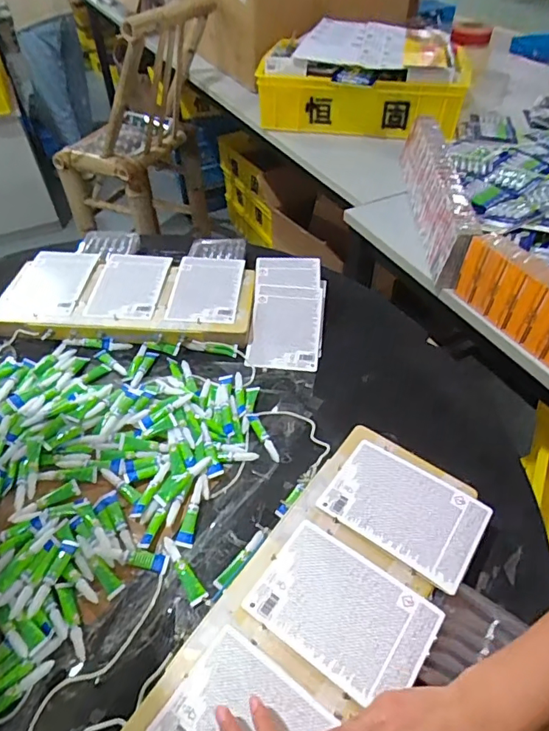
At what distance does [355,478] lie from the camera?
57.9 centimetres

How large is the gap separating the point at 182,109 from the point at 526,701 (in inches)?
93.57

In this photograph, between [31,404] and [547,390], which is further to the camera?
[547,390]

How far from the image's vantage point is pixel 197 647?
1.495ft

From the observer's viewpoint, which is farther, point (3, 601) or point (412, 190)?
point (412, 190)

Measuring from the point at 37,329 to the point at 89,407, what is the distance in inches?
7.82

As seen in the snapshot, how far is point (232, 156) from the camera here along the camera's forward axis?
2.16m

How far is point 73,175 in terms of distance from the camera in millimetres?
1775

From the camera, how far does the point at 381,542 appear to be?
20.65 inches

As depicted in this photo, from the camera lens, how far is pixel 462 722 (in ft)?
1.20

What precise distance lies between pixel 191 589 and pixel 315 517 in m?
0.16

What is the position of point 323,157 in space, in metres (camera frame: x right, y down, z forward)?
(0.122, -0.517, 1.188)

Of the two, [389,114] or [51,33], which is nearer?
[389,114]

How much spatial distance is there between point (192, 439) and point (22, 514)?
21.8cm

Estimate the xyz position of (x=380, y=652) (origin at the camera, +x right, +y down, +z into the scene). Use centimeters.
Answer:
(10.0, 27.0, 45.0)

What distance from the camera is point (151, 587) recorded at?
1.735 ft

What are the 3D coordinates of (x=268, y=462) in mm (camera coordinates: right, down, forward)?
(-8, 129, 635)

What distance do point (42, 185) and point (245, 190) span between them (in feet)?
3.33

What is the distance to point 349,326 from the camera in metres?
0.82

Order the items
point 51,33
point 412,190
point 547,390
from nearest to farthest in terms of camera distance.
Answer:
point 547,390 < point 412,190 < point 51,33

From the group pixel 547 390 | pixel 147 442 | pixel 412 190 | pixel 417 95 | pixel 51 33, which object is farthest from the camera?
pixel 51 33

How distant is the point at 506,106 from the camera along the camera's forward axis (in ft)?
4.70

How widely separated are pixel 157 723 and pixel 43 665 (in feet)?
0.45
